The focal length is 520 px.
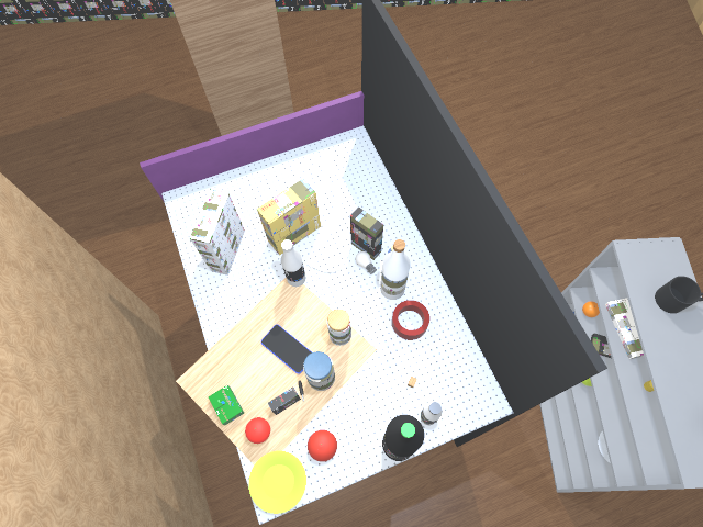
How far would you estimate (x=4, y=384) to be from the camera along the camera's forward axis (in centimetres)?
108.8

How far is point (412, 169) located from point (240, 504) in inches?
63.49

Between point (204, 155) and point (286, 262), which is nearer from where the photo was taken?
point (286, 262)

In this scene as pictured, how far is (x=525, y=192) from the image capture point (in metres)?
2.819

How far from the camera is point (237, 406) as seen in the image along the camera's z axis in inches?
55.50

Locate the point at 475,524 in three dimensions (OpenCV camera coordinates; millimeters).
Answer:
(516, 1089, 2154)

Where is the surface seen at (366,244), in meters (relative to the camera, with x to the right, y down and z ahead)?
(0.045, -0.058, 1.564)

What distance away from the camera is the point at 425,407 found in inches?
52.32

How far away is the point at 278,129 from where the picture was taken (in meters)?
1.687

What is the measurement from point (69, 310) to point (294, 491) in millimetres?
857

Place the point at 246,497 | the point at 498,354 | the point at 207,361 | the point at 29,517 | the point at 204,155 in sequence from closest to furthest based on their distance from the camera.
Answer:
the point at 29,517 < the point at 498,354 < the point at 207,361 < the point at 204,155 < the point at 246,497

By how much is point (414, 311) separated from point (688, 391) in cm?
78.4

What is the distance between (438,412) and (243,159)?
1.040 meters

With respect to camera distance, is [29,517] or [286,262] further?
[286,262]

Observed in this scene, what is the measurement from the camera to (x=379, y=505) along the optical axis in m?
2.189

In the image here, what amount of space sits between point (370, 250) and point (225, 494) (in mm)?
1352

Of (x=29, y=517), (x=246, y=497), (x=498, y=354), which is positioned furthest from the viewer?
(x=246, y=497)

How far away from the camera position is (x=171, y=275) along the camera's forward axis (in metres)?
2.647

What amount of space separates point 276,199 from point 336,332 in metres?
0.419

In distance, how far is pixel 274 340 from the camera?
151.2 centimetres

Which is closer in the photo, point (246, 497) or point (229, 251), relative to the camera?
point (229, 251)

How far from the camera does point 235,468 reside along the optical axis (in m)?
2.259

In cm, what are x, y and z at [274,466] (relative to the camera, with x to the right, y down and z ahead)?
(-20.6, 53.9, 137.3)
